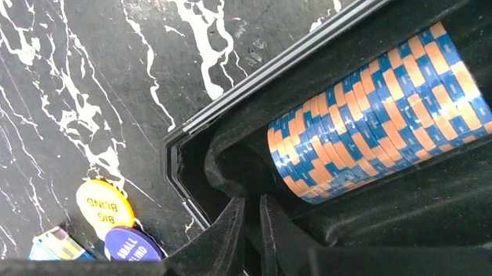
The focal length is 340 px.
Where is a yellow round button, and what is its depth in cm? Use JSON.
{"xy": [102, 202], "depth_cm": 24.4}
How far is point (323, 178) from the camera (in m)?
0.119
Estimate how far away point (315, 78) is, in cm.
11.6
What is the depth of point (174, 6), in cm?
16.2
